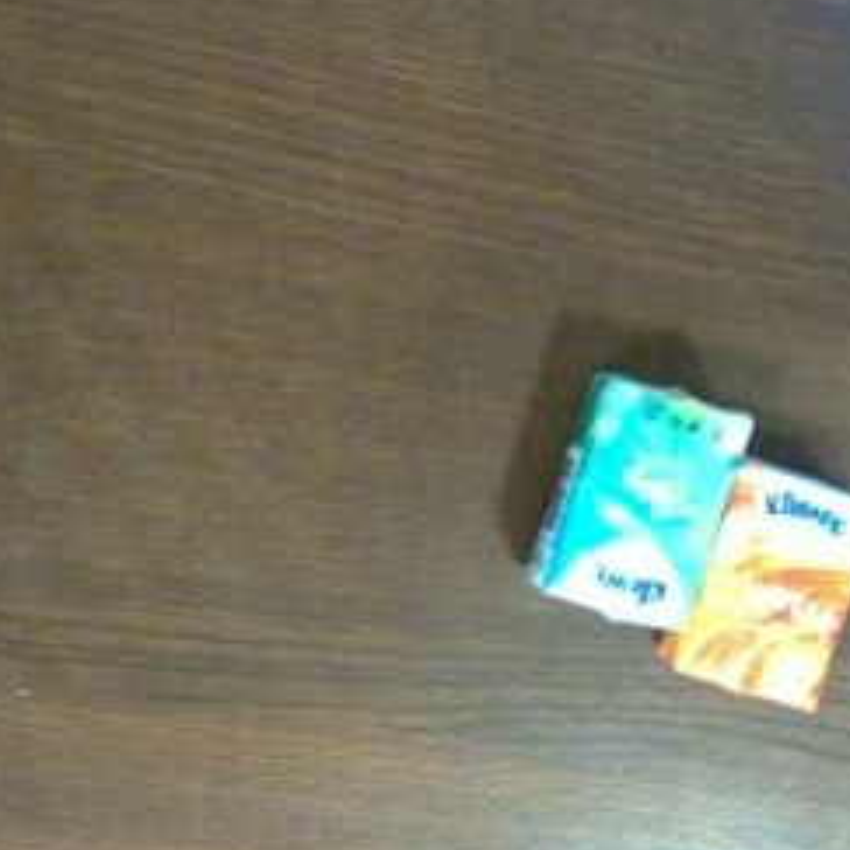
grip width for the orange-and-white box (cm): 4.9
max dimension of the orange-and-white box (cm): 7.4
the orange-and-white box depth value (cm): 37.4
